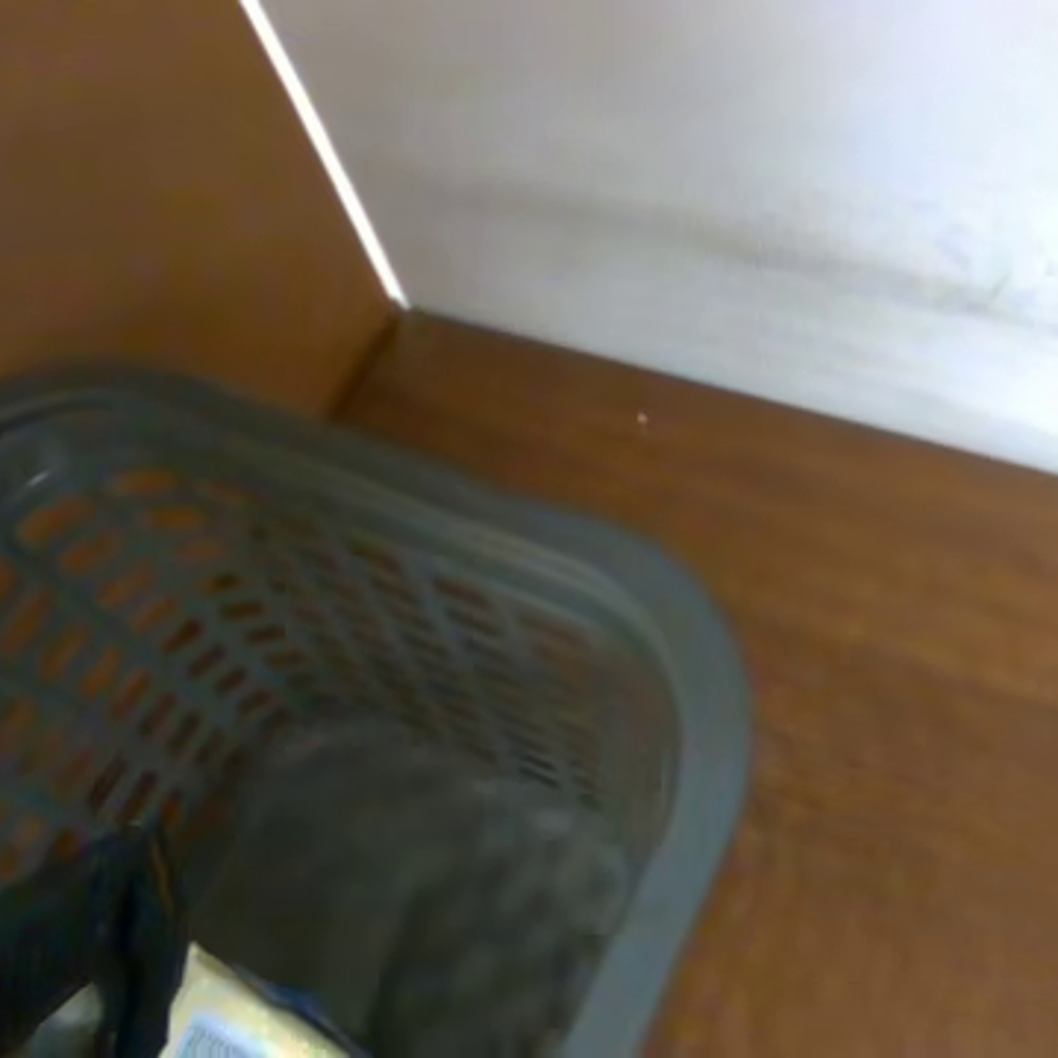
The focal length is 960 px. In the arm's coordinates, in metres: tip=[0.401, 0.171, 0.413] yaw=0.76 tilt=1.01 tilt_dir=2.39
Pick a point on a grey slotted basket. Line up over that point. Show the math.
Grey slotted basket: pixel (157, 606)
Going straight down, the gripper lands: below the image
Gap right in the image ≈ -0.234 m
Gap up in the image ≈ 0.160 m
Image right, in the arm's axes = (cos(yaw), sin(yaw)) = (cos(0.76), sin(0.76)) = (0.725, 0.689)
Image up, in the arm's axes = (-sin(yaw), cos(yaw)) = (-0.689, 0.725)
Move = gap right × image right + gap up × image up = -0.234 × (0.725, 0.689) + 0.160 × (-0.689, 0.725) = (-0.280, -0.045) m
Goal = tip + move = (0.401, 0.171) + (-0.280, -0.045) = (0.121, 0.126) m
Distance to move = √((-0.280)² + (-0.045)²) = 0.284 m
Lined up before the move (within 0.02 m)? 0.284 ≥ 0.02, so no
